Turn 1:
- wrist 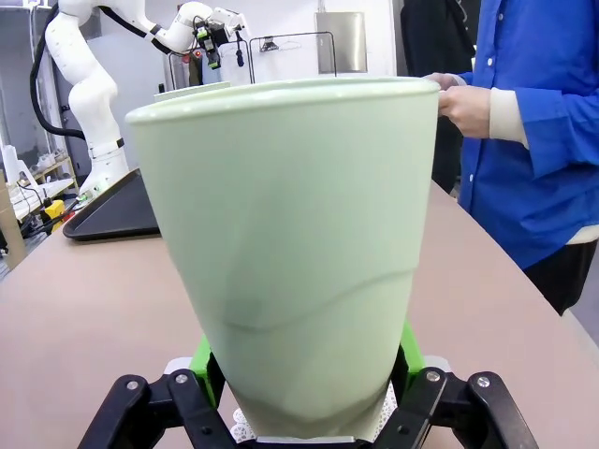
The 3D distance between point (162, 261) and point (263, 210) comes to thirty-one centimetres.
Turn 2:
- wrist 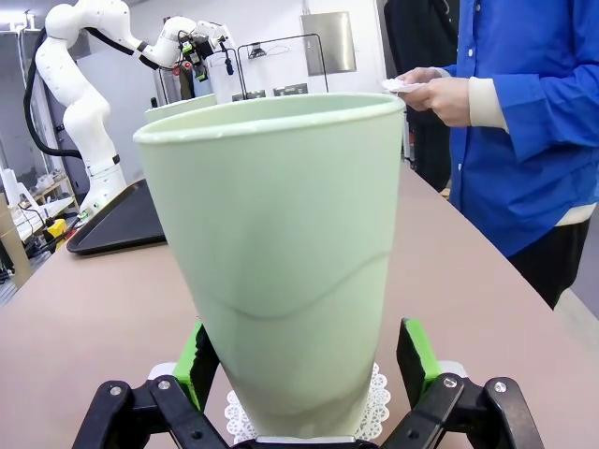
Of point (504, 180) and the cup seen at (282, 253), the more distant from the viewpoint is point (504, 180).
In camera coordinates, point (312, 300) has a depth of eight centimetres.
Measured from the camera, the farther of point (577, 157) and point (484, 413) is point (577, 157).
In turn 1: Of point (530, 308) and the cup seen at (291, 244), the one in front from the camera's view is the cup seen at (291, 244).
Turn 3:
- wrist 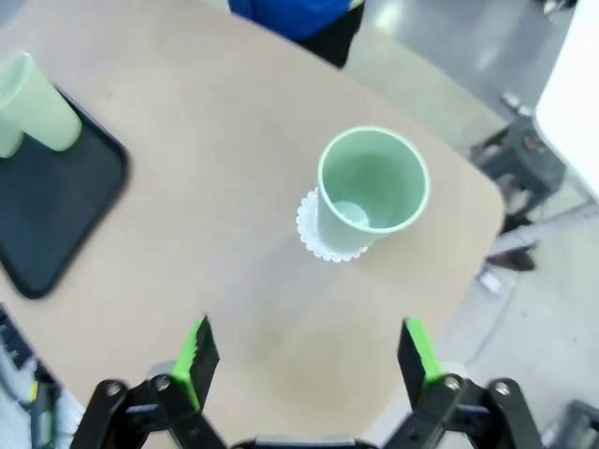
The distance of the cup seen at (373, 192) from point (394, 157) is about eight centimetres.
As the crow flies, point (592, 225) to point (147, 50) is two hundred four centimetres.
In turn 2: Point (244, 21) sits three hundred fifty-five centimetres from the camera.
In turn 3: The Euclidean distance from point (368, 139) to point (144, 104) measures thirty-five centimetres.
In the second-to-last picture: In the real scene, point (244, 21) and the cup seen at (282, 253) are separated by four hundred forty-one centimetres, point to point.
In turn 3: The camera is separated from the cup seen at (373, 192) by thirty-five centimetres.
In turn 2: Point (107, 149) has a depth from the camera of eighty-seven centimetres.
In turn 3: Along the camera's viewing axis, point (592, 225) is one hundred thirty-six centimetres out.
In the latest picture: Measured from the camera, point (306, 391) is thirty-six centimetres away.
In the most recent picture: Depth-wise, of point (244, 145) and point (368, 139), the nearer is point (368, 139).
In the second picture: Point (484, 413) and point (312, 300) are six centimetres apart.
